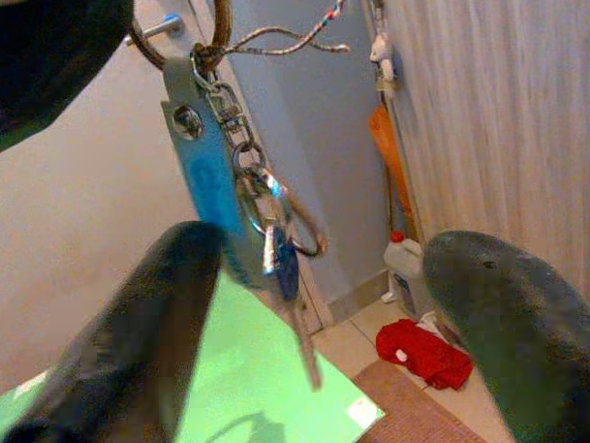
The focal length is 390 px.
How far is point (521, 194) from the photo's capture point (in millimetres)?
579

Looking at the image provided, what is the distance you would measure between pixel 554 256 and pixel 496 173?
150 mm

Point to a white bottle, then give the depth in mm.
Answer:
(406, 269), 1059 mm

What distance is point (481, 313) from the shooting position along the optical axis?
7.7cm

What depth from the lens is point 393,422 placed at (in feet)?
2.978

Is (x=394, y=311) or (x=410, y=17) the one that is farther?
(x=394, y=311)

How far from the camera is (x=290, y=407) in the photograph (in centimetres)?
41.7

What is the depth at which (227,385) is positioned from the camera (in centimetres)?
49.0

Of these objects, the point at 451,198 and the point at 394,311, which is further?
the point at 394,311

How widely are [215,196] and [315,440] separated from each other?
0.344m

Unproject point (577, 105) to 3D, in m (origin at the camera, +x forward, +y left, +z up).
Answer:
(0.442, -0.325, 0.134)

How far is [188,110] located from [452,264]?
69 mm

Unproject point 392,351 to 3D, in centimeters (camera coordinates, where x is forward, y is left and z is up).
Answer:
(106.1, -26.7, -35.5)

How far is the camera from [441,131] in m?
0.687

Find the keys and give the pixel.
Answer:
(279, 260)

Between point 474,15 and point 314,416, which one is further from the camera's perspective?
point 474,15

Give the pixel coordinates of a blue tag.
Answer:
(206, 193)

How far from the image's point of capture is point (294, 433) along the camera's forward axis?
1.272 ft

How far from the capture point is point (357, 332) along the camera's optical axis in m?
1.191

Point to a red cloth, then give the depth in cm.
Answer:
(423,353), 100.8 cm
